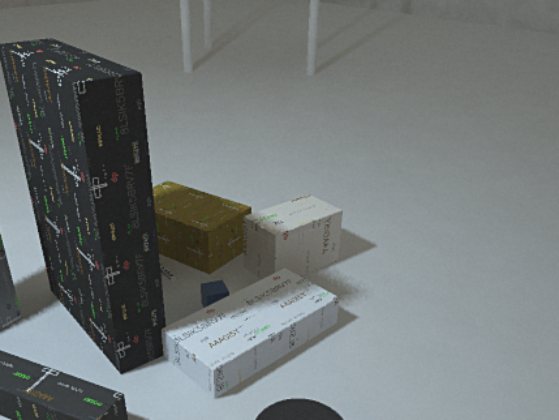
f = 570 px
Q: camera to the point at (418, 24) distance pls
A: roughly 271.2 cm
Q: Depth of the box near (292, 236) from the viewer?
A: roughly 72.3 cm
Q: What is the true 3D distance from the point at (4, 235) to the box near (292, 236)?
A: roughly 44.9 cm
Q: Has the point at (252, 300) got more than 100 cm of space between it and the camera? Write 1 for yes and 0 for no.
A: 0
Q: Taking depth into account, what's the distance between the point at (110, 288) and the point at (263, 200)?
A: roughly 47.7 cm
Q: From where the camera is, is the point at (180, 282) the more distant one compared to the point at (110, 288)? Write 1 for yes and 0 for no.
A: 1
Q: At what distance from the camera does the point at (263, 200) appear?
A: roughly 98.0 cm
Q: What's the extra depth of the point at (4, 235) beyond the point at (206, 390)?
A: roughly 28.8 cm
